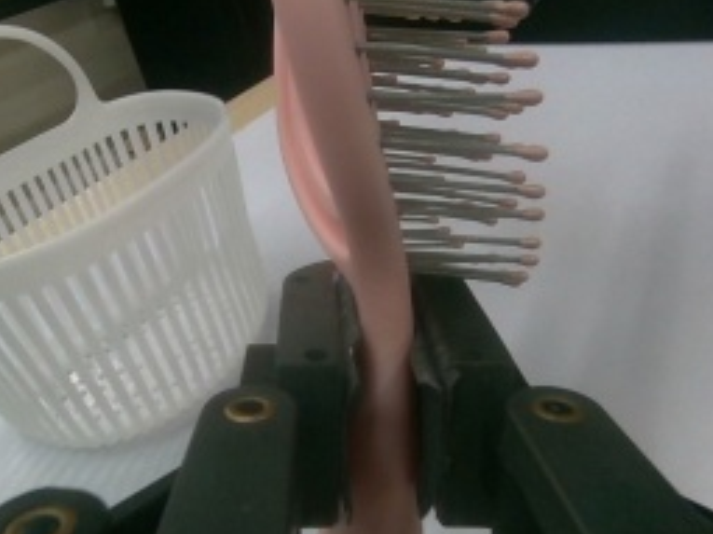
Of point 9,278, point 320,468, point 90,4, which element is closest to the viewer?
point 320,468

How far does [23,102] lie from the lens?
1.40 metres

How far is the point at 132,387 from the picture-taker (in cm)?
21.0

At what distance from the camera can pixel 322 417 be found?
0.08 meters

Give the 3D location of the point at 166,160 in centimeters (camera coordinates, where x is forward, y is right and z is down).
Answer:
(28.7, -9.2, -5.1)

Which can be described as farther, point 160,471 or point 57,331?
point 160,471

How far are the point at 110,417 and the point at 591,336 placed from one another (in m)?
0.18

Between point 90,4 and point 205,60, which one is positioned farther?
point 90,4

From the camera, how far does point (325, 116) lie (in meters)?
0.08

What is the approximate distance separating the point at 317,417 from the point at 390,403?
0.01 meters

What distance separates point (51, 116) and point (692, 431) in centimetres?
159.6

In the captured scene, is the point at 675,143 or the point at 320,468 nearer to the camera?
the point at 320,468

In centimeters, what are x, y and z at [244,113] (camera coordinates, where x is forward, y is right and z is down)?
(56.6, -10.6, -14.4)

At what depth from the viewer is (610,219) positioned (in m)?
0.31

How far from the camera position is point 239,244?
0.778 ft

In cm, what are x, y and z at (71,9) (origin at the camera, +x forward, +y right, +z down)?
(144.9, -70.3, -63.4)

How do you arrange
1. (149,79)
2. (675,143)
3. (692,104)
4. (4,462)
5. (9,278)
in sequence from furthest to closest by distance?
(149,79), (692,104), (675,143), (4,462), (9,278)

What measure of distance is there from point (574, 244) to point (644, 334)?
6.4 cm

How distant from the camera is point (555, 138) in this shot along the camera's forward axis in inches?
15.11

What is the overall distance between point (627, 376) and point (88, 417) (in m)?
0.20

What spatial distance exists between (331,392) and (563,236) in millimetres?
248

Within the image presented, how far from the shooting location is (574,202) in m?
0.32

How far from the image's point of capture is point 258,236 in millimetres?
341
